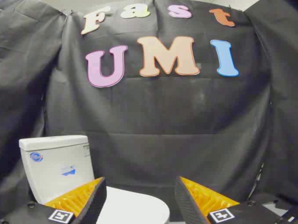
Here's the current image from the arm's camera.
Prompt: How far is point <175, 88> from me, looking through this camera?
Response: 787 millimeters

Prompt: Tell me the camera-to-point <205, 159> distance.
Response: 760 millimeters

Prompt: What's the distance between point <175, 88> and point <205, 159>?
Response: 504 millimeters

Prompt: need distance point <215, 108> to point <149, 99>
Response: 386 millimeters

